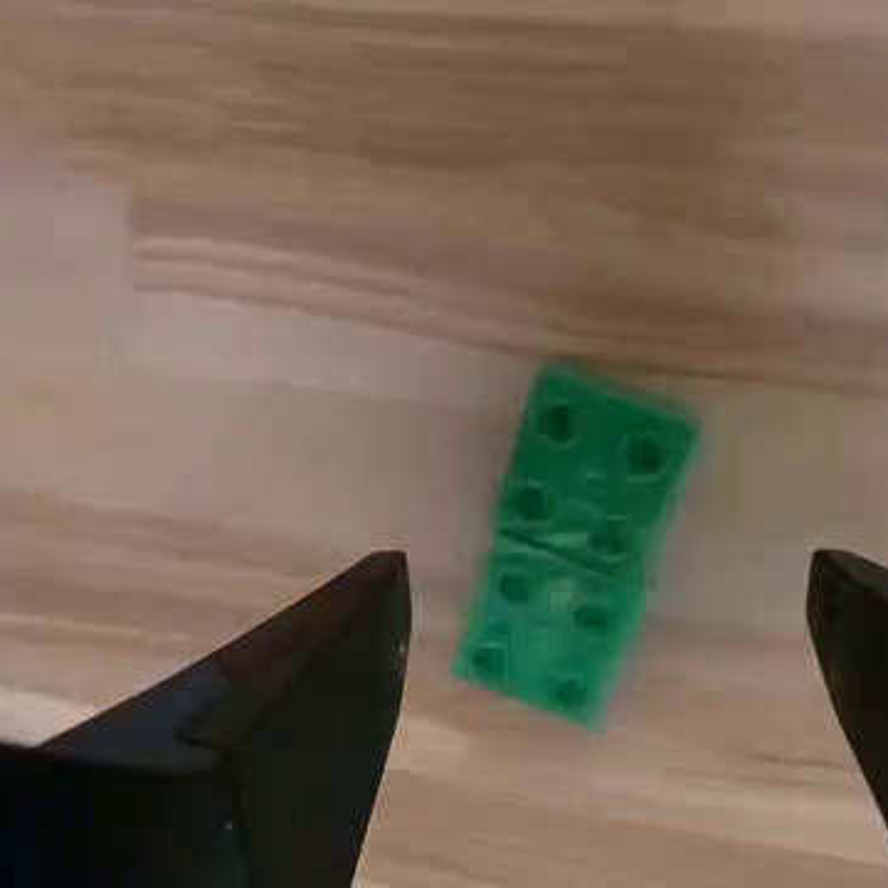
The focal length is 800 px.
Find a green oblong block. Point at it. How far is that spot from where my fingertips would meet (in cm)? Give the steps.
Where the fingertips would meet: pixel (620, 581), depth ~ 10.9 cm
Green oblong block: pixel (578, 543), depth ~ 14.8 cm
Forward = object depth - fingertip depth = 14.8 - 10.9 = 3.9 cm
Right of the fingertips ~ -0.4 cm
Down from the fingertips ~ 0.0 cm
Total distance = sqrt(forward**2 + right**2 + down**2) = sqrt(3.9**2 + (-0.4)**2 + 0.0**2) = 3.9 cm
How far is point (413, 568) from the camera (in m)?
0.176
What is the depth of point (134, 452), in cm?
18.2
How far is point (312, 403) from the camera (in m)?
0.172
